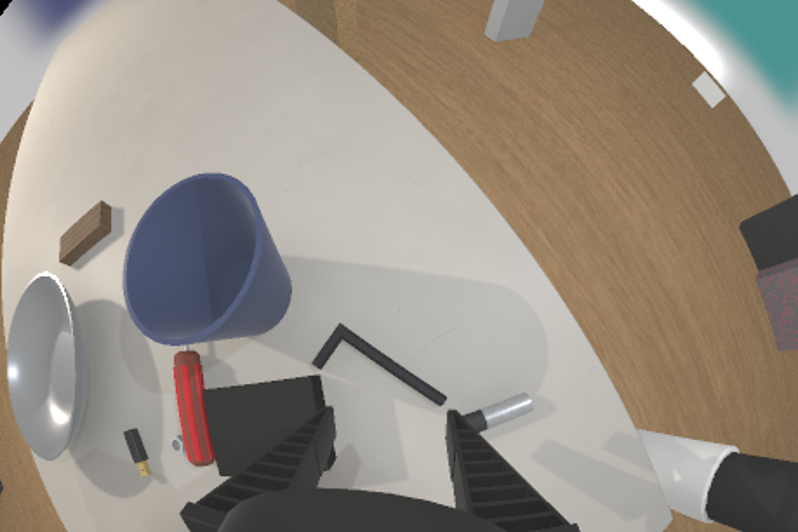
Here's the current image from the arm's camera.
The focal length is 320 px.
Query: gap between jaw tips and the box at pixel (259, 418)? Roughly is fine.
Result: 9 centimetres.
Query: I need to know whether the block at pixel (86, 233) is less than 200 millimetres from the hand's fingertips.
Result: No.
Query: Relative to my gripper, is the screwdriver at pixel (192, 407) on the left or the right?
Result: Left.
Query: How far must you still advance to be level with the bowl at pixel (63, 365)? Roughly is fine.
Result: 4 centimetres.
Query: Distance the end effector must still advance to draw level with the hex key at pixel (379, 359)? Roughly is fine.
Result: 7 centimetres.
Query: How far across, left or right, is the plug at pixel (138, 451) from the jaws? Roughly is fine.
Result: Left: 20 centimetres.
